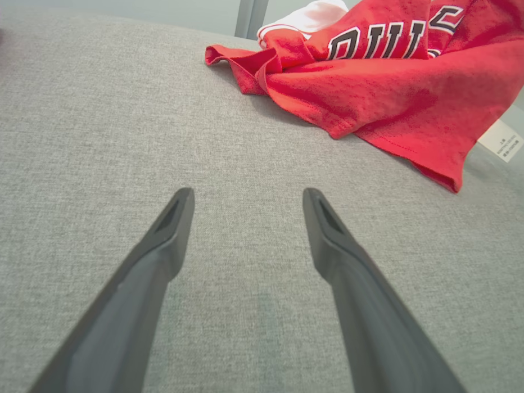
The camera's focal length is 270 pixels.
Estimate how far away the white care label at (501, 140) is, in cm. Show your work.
Real span ≈ 2.4 cm
Edges: (493, 152), (511, 128)
Apparent span = sqrt((511 - 493)^2 + (152 - 128)^2) = 30 px
Distance from the camera = focal length * real span / apparent span = 270 * 2.4 / 30 = 21.6 cm
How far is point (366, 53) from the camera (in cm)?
23.7
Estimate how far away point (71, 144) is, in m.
0.18
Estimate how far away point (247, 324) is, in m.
0.14
